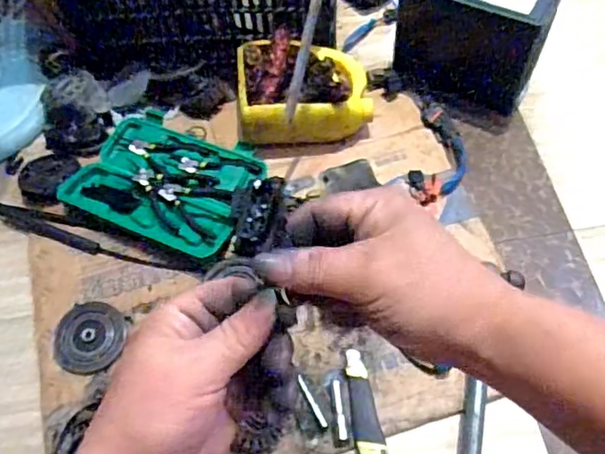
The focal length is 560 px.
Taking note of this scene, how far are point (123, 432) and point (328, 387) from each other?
543mm

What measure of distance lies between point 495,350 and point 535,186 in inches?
29.18

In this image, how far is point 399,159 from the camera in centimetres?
94.9

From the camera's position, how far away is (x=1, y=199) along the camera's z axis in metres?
1.005

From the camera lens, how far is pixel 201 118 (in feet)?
3.404

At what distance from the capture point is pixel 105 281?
2.893ft

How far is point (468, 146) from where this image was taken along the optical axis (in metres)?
1.007

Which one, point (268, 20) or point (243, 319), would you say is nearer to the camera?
point (243, 319)

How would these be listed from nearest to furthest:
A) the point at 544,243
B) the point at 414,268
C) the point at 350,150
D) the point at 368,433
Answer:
the point at 414,268 < the point at 368,433 < the point at 544,243 < the point at 350,150

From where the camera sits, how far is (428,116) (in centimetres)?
102.3

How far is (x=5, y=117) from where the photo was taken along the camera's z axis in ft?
3.515

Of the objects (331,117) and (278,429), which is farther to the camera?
(331,117)

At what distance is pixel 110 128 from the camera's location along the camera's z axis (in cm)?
103.3

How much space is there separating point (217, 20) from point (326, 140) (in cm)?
29.5

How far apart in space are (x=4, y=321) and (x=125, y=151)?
0.339 m

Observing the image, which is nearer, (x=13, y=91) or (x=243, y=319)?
(x=243, y=319)

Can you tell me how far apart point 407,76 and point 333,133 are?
0.628 ft

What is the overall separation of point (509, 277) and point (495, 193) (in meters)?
0.187

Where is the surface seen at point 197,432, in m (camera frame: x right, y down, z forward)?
(-0.050, 0.098, 0.269)

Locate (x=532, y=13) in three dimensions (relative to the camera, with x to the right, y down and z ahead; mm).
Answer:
(349, -324, 857)

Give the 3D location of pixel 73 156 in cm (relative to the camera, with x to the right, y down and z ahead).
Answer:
(-40.7, -12.6, 100.2)

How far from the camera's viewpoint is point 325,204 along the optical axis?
29.3cm

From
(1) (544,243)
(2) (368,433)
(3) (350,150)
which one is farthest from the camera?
(3) (350,150)
